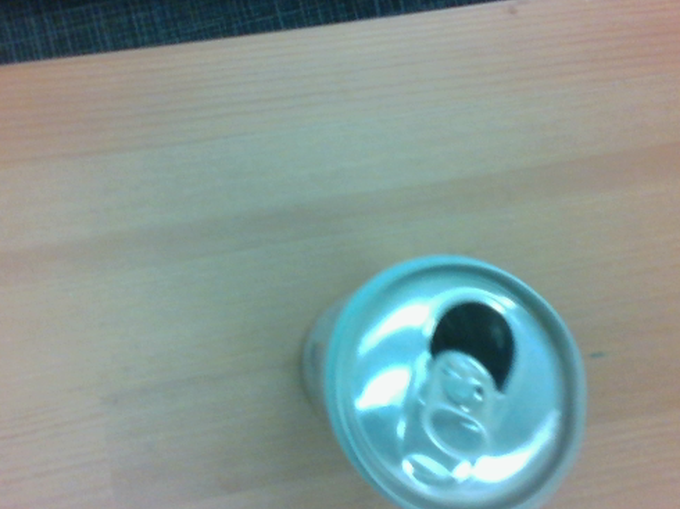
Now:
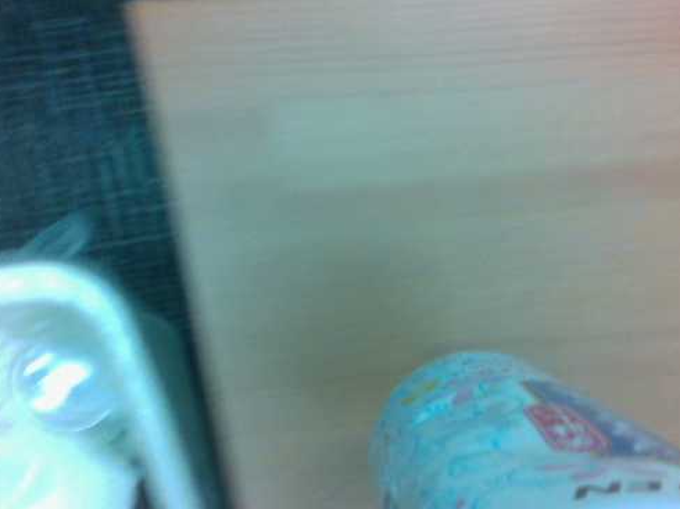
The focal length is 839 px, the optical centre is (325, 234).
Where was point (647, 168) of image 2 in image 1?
[255, 224]
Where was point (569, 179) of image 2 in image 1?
[189, 239]
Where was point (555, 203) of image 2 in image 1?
[178, 260]
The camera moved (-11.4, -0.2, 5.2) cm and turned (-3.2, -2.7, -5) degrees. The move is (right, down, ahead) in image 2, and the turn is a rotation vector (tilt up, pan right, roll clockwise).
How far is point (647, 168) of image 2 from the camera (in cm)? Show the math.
In image 1: (255, 224)
Lens distortion: small
Without the rotation = (255, 224) rotated by (3.2, 2.7, 5) degrees = (298, 173)
Shift in x = 298 - 647 = -349 px
Pixels from centre = 298 - 325 = -27 px
Depth = (focal length * move right - pixels from centre * move ahead) / shift = (839 * (-11.4) - (-27) * 5.2) / (-349) = (-9564.6 - (-140.4)) / (-349) = -9424.2 / (-349) = 27.0 cm
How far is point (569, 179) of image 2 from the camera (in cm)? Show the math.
In image 1: (189, 239)
Lens distortion: small
Without the rotation = (189, 239) rotated by (3.2, 2.7, 5) degrees = (231, 182)
Shift in x = 231 - 569 = -338 px
Pixels from centre = 231 - 325 = -94 px
Depth = (focal length * move right - pixels from centre * move ahead) / shift = (839 * (-11.4) - (-94) * 5.2) / (-338) = (-9564.6 - (-488.8)) / (-338) = -9075.8 / (-338) = 26.9 cm
